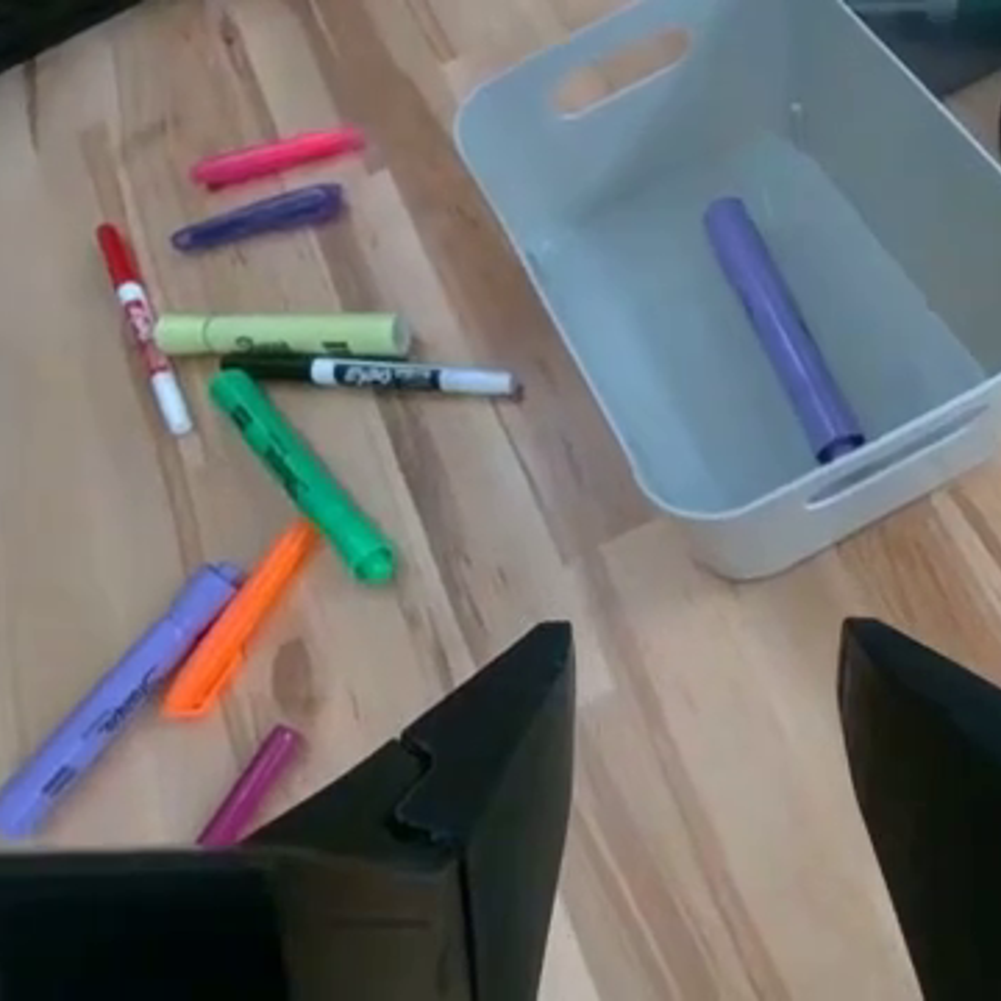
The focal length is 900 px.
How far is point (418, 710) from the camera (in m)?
0.321
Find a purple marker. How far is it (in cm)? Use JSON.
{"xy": [23, 802], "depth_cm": 31.9}
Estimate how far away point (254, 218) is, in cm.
42.7
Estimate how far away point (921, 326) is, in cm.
33.2
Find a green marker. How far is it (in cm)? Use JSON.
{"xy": [234, 390], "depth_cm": 37.3}
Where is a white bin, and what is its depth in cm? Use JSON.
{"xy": [785, 120], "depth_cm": 36.9}
